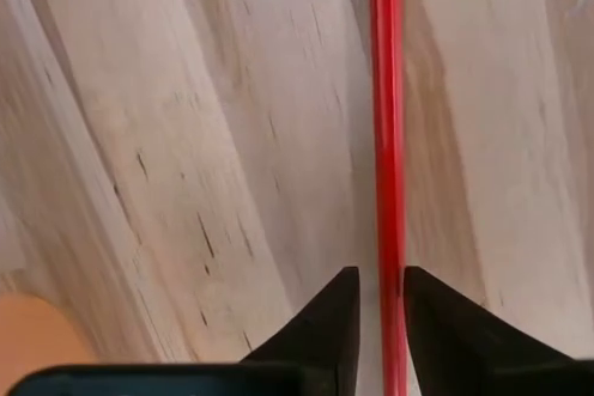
* **Wrist-cam up/down from the gripper's centerline toward the red pencil at <388, 157>:** Up
* **tool tip to the red pencil at <388, 157> along axis:** 0.8 centimeters
